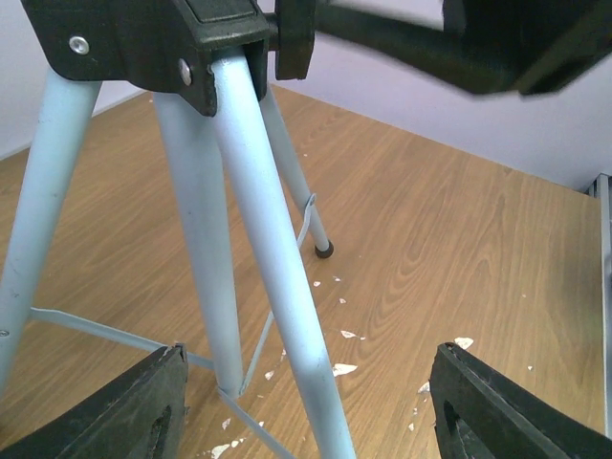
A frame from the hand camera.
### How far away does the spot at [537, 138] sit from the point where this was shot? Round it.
about 0.57 meters

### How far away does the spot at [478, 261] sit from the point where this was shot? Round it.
about 0.42 meters

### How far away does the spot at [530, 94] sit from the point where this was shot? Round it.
about 0.14 meters

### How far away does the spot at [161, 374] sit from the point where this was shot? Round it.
about 0.08 meters

